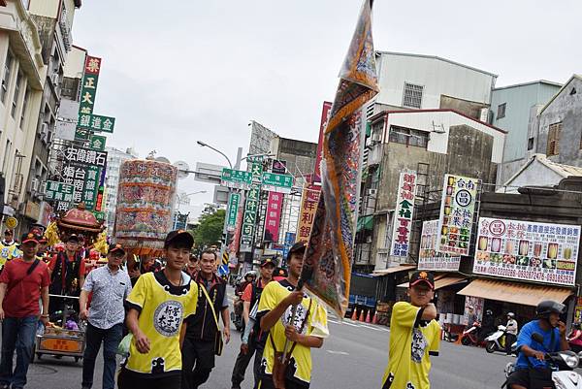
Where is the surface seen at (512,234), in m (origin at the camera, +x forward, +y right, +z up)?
(35.09, 8.97, -1.61)

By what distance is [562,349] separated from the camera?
29.8ft

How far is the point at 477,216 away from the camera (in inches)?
1464

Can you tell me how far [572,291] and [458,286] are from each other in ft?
19.8

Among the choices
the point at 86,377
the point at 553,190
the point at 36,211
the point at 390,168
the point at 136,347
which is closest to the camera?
the point at 136,347

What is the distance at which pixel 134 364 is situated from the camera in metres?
6.38

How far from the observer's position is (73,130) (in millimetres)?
44219

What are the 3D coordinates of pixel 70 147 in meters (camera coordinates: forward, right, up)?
(46.97, -11.95, 2.52)

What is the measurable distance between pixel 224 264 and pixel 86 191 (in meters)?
20.1

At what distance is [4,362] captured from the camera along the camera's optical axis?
9438 millimetres

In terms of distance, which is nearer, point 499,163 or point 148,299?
point 148,299

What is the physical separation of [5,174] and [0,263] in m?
19.2

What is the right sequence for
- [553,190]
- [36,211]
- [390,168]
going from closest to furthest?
[553,190], [36,211], [390,168]

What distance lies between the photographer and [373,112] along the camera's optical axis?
56469mm

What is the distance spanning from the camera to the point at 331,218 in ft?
18.7

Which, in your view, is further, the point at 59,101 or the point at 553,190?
the point at 59,101

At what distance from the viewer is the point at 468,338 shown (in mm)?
33250

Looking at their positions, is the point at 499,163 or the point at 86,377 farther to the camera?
the point at 499,163

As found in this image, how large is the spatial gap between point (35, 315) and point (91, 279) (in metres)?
0.73

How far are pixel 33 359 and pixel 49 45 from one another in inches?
1138

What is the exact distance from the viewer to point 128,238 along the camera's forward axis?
43.4ft

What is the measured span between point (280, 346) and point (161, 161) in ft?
25.0

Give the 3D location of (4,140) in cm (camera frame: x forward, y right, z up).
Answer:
(3195, -1056, 200)
